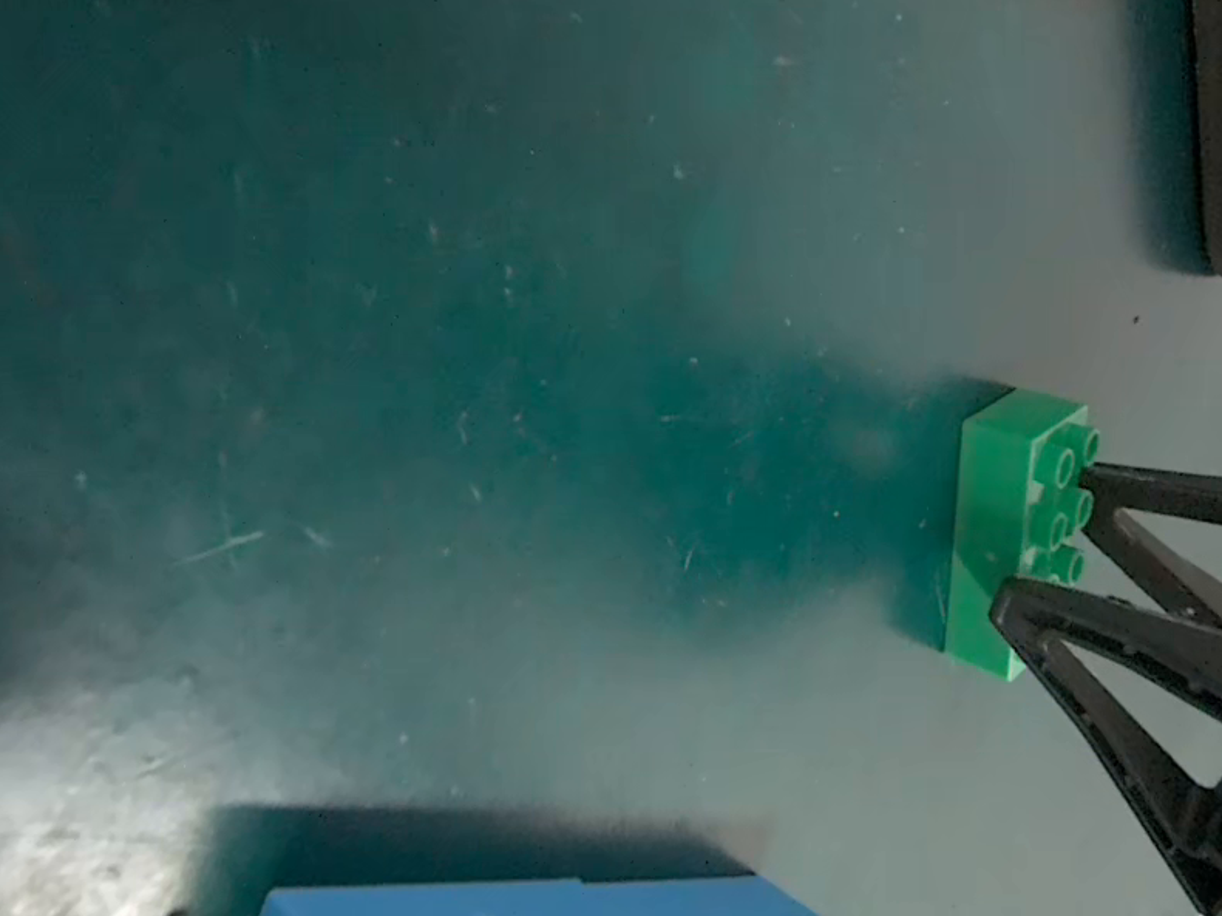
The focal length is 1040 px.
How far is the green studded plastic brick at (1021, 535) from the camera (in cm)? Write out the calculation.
Actual size ≈ 2.7 cm
Endpoints: (955, 527), (1070, 541)
Apparent size = √((1070 − 955)² + (541 − 527)²) = 116 px
Depth = focal length × actual size / apparent size = 1040 × 2.7 / 116 = 24.2 cm
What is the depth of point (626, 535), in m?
0.169
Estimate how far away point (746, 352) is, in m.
0.182
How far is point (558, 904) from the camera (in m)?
0.165
